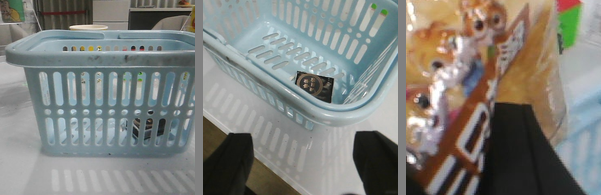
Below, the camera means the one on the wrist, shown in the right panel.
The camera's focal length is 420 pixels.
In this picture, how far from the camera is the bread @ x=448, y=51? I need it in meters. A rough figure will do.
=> 0.09 m.
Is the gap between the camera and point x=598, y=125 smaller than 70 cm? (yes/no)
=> Yes.
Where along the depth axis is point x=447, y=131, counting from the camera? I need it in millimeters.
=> 83 mm.
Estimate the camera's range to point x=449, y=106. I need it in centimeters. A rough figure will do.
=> 8 cm.
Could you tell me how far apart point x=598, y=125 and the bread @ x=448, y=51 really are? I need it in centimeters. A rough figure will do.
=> 31 cm.
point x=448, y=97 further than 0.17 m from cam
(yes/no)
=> No.
